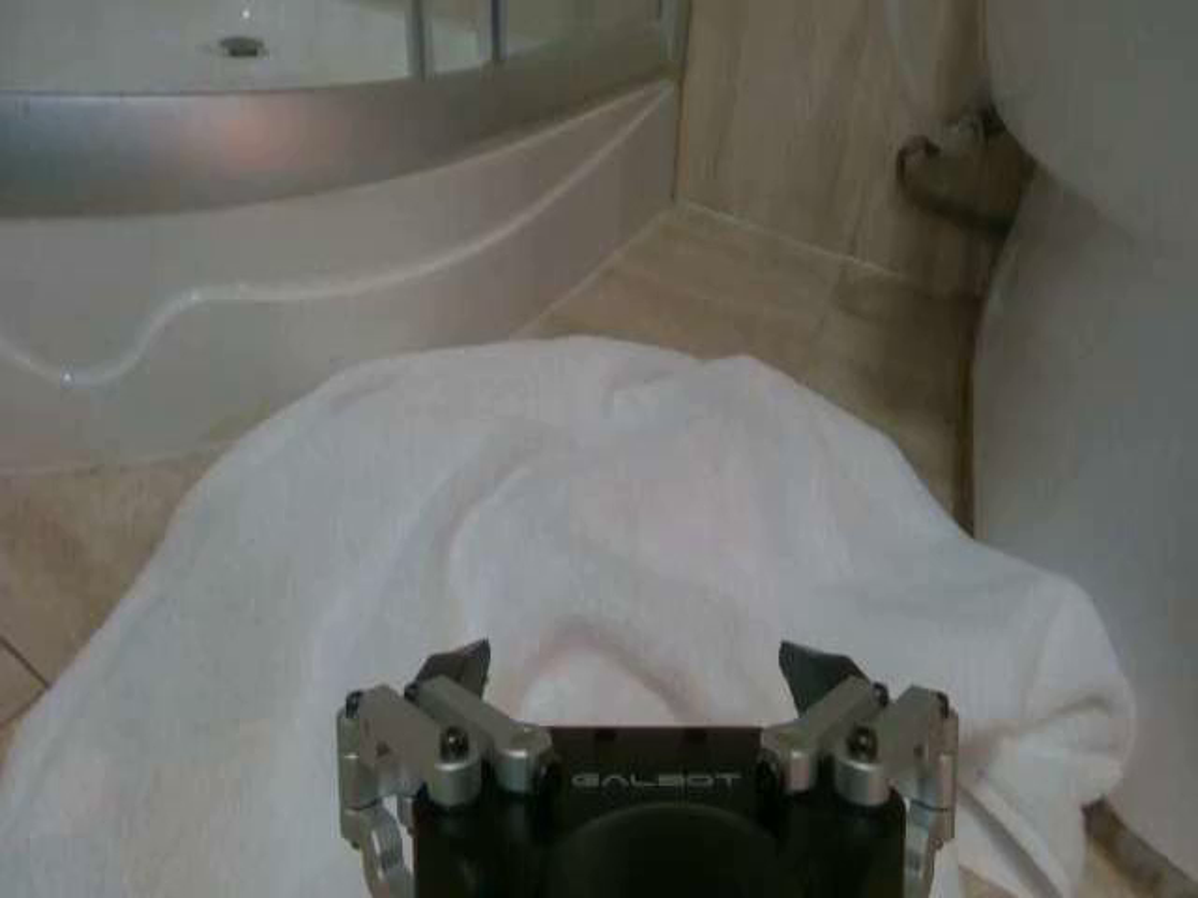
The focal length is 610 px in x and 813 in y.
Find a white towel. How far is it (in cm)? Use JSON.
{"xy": [639, 515], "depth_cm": 39.8}
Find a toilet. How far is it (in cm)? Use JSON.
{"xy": [1082, 365], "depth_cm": 38.5}
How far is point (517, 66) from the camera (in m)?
0.58
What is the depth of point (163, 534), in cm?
43.9
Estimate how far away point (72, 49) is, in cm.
85.7
